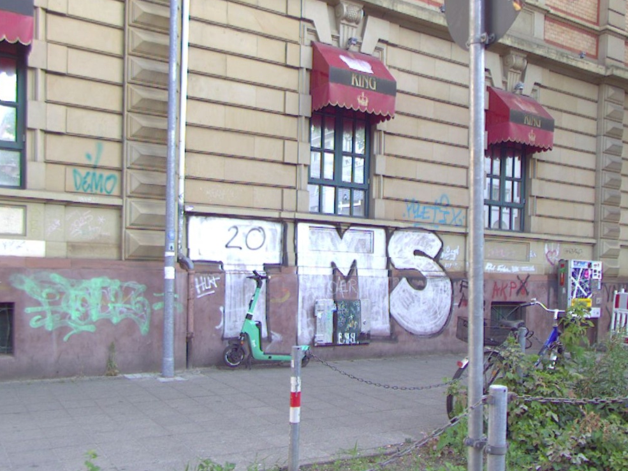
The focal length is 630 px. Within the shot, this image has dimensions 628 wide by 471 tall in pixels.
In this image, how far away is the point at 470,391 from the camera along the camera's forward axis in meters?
5.27

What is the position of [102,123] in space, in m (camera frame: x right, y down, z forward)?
(-2.48, -1.25, 7.46)

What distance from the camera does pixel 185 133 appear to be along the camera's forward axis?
802cm

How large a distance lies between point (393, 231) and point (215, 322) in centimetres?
323

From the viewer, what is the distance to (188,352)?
7.73 metres

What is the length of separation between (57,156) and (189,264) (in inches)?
76.1

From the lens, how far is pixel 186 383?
672cm

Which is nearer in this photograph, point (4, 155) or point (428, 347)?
point (4, 155)

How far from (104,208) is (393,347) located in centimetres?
468

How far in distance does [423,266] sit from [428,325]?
0.91 m

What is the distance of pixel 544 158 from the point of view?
11.8m

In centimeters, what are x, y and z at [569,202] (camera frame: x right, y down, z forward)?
(487, -60, 1208)

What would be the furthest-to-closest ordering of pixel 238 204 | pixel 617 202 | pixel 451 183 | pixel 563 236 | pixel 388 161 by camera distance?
pixel 617 202
pixel 563 236
pixel 451 183
pixel 388 161
pixel 238 204

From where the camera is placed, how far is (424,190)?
33.2ft

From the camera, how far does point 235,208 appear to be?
826cm

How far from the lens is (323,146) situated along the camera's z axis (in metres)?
9.28

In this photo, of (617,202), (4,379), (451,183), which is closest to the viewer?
(4,379)

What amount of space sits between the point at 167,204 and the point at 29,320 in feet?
6.51

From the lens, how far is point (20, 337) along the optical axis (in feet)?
21.9

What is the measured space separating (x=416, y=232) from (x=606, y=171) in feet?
16.0

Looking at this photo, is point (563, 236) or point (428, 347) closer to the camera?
point (428, 347)

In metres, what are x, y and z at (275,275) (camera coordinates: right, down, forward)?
(-0.52, 0.52, 8.47)

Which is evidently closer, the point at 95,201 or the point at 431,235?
the point at 95,201
